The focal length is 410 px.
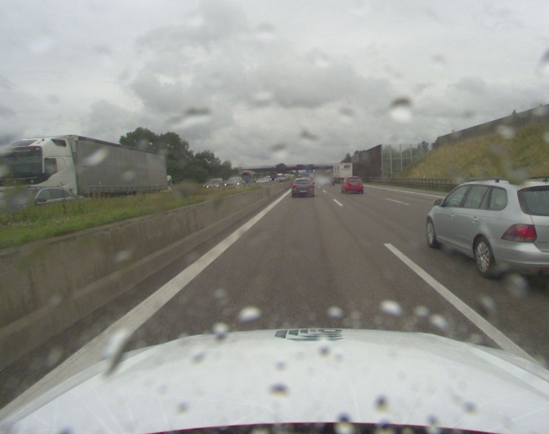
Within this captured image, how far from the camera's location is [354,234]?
10.5 m

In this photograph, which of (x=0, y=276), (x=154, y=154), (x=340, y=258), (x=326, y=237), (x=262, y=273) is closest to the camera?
(x=0, y=276)

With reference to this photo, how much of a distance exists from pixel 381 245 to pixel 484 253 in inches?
120

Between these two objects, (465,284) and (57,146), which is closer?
(465,284)

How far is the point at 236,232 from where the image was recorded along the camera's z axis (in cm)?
1147

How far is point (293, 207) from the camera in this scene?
2064cm

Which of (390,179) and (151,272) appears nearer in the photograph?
(151,272)

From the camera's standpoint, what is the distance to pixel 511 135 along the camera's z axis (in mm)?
44423

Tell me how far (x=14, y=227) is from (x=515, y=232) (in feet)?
21.2

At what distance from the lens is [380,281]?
5856 millimetres

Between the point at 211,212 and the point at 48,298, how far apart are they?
712cm

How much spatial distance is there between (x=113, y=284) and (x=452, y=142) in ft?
234

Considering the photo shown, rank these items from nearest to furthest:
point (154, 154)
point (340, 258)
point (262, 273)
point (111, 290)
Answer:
point (111, 290)
point (262, 273)
point (340, 258)
point (154, 154)

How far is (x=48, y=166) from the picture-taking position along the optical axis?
70.4 feet

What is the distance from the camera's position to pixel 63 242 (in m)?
4.68

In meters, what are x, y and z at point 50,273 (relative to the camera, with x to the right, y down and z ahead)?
(-2.26, 0.54, 4.45)

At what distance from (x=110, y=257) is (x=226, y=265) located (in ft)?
7.35

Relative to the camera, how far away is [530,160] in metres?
31.8

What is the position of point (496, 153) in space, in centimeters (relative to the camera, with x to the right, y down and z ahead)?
(2400, -670, 4206)

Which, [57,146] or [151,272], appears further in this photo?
[57,146]

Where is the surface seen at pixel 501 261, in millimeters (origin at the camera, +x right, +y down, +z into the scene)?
(3091, 592, 5419)

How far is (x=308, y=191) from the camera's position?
2886cm

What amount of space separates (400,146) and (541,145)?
41.7 metres
